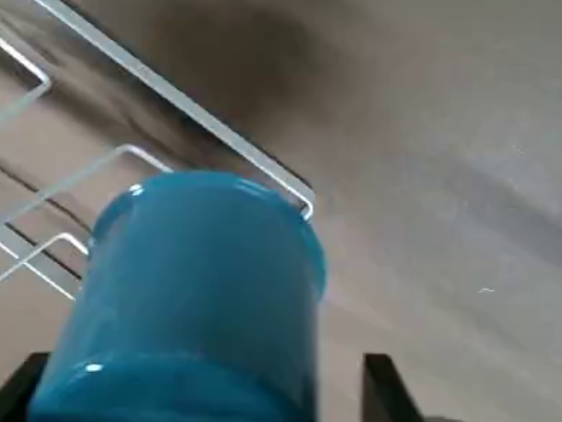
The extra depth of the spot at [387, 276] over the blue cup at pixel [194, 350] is 17.2 cm.
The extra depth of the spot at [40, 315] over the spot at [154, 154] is 5.5 cm.
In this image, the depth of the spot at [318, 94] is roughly 24.5 cm.
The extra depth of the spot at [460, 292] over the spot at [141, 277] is 15.3 cm.
